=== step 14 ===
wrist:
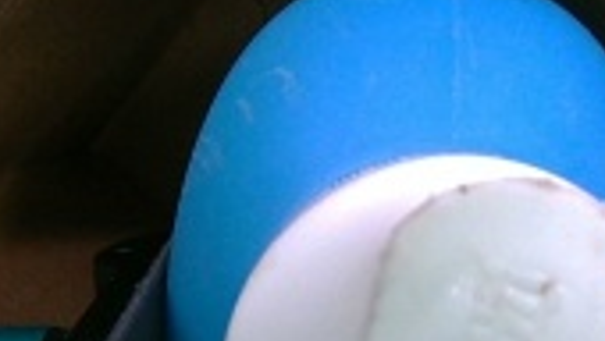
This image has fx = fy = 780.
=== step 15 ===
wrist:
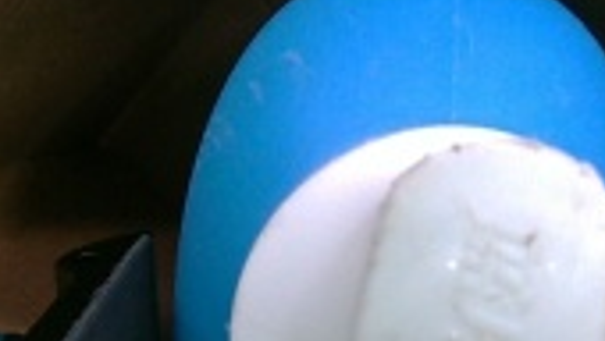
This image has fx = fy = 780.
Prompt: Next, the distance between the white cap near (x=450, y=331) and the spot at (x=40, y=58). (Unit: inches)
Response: Around 4.0 inches.

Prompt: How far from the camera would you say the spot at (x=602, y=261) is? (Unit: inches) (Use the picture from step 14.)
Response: Around 2.5 inches.

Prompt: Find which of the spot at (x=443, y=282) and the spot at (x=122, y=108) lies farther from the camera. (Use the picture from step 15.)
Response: The spot at (x=122, y=108).

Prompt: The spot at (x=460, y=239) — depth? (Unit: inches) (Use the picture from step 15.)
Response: Around 2.5 inches.

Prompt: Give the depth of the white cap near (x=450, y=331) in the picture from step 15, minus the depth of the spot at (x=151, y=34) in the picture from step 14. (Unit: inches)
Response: -5.6 inches.

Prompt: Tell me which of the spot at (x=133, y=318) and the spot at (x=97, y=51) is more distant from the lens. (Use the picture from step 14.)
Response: The spot at (x=97, y=51).

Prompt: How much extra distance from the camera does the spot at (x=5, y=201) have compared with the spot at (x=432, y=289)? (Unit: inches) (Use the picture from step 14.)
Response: Around 4.0 inches.

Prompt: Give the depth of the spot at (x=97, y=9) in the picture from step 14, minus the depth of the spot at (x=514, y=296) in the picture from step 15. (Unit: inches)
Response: 3.5 inches.

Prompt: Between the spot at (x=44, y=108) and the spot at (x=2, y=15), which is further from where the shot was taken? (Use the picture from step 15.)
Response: The spot at (x=44, y=108).

